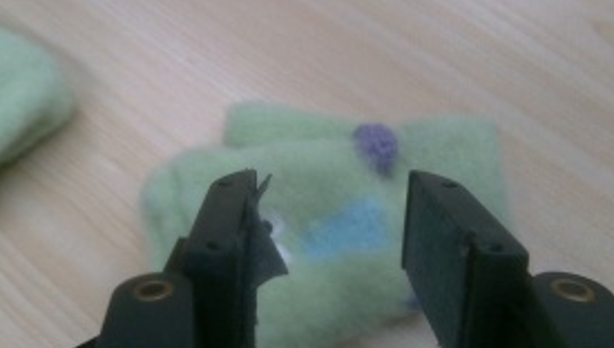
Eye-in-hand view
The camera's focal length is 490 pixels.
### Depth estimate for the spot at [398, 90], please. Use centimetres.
17.8

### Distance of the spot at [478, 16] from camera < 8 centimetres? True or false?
False.

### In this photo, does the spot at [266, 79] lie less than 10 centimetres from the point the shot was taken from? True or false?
False.

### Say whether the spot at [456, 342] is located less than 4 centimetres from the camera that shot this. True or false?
False.

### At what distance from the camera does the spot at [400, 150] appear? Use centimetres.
15.8

